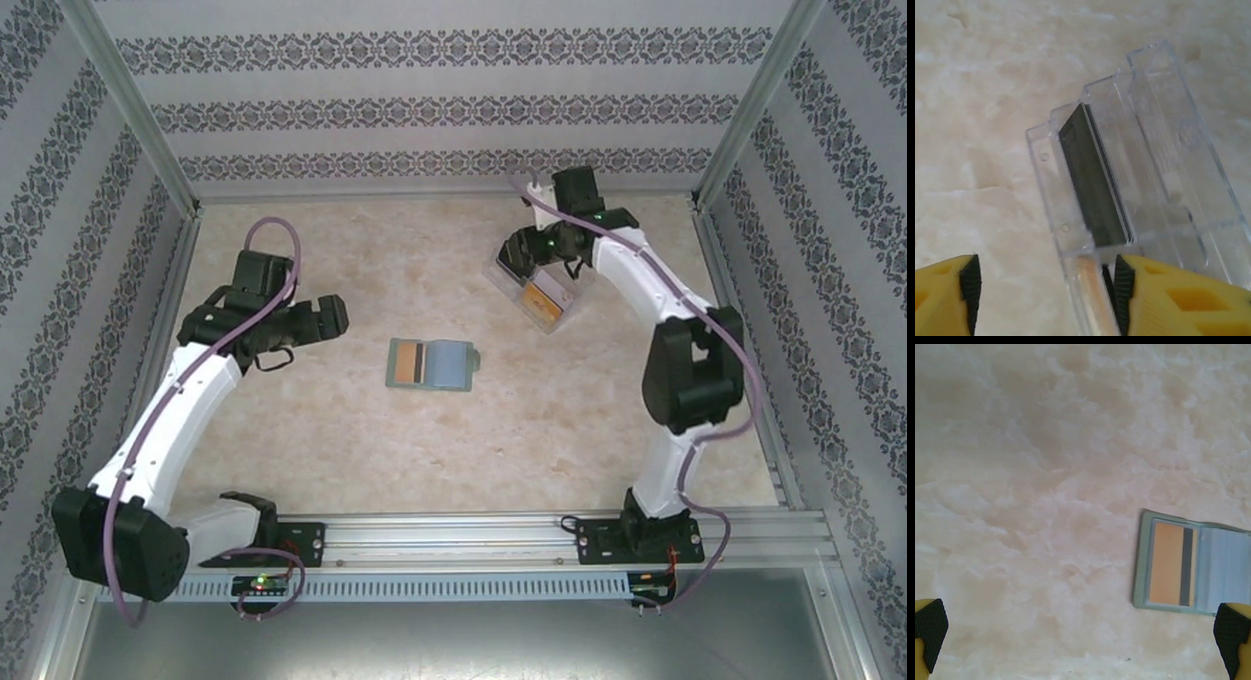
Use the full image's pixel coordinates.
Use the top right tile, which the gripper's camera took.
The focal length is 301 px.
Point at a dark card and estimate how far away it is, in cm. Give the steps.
Location: (1095, 183)
Opposite edges: (1071, 115), (1113, 245)
Apparent span = √((1113 − 1071)² + (245 − 115)²) = 137 px
Actual span ≈ 8.6 cm
Depth = focal length × actual span / apparent span = 301 × 8.6 / 137 = 18.9 cm
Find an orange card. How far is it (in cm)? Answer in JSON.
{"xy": [1088, 295], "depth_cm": 23.0}
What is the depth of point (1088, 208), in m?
0.193
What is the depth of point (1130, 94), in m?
0.259
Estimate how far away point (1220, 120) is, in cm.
24.3
